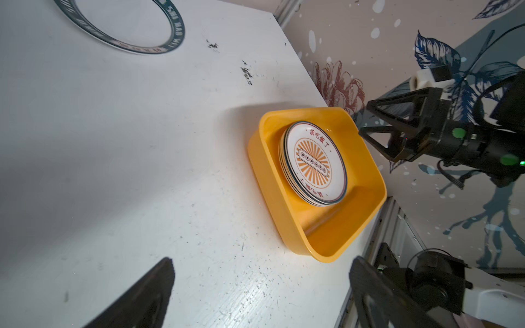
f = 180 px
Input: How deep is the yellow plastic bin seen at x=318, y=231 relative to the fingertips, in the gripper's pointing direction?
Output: ~20.6 centimeters
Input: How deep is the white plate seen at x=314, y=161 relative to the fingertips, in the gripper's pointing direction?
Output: ~29.8 centimeters
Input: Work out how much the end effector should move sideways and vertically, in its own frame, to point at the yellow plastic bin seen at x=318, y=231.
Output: right 11.6 centimeters, down 19.6 centimeters
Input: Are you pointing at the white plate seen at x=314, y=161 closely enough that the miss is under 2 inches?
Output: no
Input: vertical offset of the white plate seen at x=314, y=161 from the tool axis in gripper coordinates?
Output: down 9.6 centimeters
